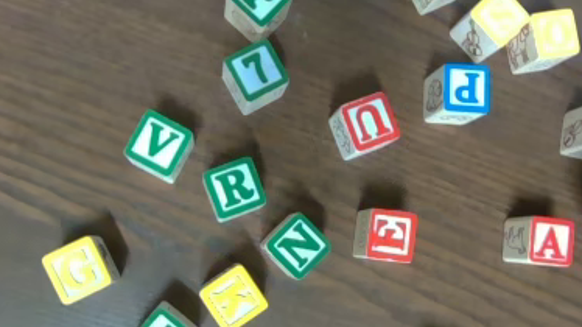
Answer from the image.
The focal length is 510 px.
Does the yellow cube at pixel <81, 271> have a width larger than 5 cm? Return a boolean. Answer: False
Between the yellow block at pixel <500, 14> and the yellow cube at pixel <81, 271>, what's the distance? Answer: Approx. 29.8 cm
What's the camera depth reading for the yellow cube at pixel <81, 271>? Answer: Approx. 28.4 cm
